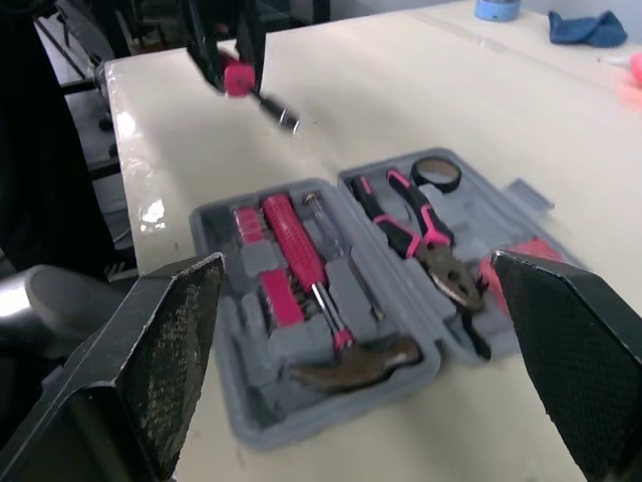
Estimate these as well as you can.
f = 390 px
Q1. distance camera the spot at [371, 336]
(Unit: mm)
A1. 236 mm

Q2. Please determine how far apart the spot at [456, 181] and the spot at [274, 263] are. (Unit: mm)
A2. 178 mm

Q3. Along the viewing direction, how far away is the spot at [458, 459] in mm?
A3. 196 mm

